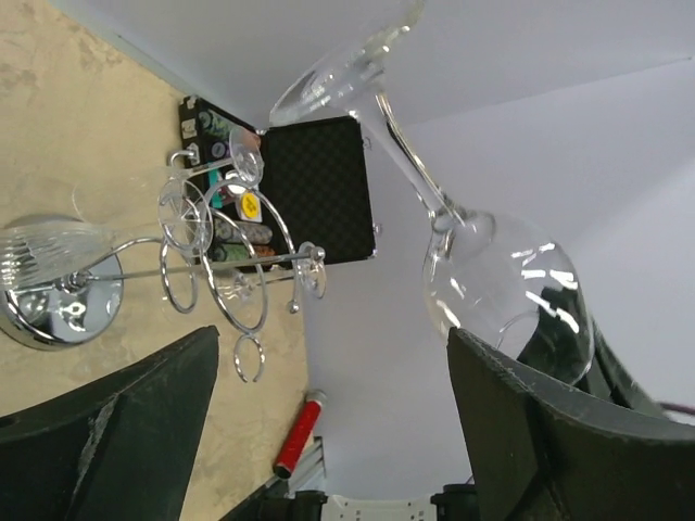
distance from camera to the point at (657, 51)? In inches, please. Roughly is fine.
32in.

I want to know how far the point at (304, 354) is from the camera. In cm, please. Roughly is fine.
103cm.

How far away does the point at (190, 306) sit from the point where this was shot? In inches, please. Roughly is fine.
23in.

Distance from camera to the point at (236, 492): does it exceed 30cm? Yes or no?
Yes.

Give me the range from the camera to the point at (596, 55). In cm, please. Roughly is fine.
81cm.

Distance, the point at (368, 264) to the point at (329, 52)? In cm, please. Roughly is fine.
49cm.

